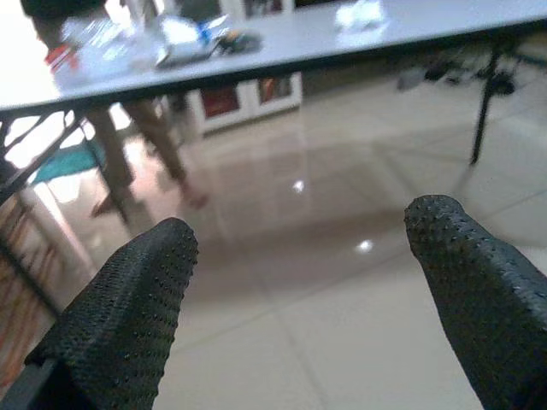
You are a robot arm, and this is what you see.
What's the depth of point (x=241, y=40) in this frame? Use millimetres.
662 millimetres
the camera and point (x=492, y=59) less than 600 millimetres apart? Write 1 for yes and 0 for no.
0
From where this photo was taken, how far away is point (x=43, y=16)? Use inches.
42.7 inches
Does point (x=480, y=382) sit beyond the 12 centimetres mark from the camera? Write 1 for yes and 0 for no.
0
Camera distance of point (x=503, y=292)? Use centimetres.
6.4 centimetres
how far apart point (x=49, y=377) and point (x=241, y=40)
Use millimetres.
683 millimetres
